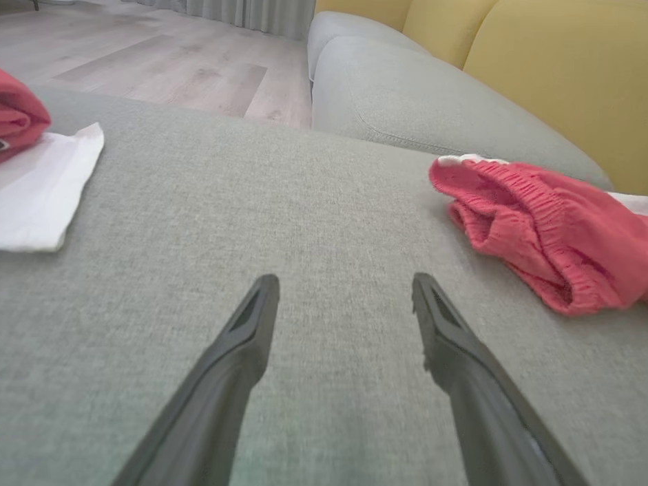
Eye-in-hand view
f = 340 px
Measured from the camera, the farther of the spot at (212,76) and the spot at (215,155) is the spot at (212,76).
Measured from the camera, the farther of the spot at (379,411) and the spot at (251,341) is the spot at (379,411).
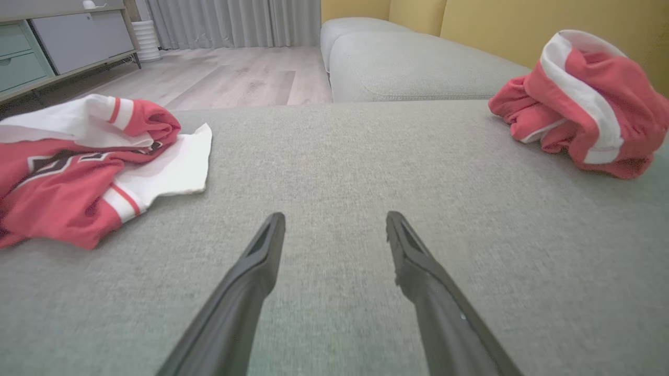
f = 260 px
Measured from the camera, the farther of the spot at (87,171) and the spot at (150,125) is the spot at (150,125).
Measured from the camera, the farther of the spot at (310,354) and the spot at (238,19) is the spot at (238,19).
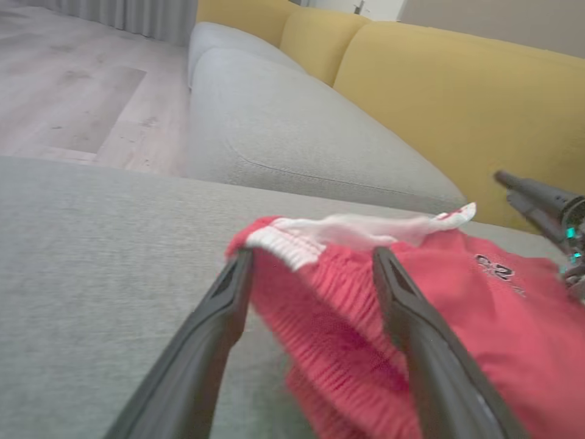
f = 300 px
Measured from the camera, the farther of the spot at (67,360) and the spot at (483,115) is the spot at (483,115).
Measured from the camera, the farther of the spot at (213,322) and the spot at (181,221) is the spot at (181,221).
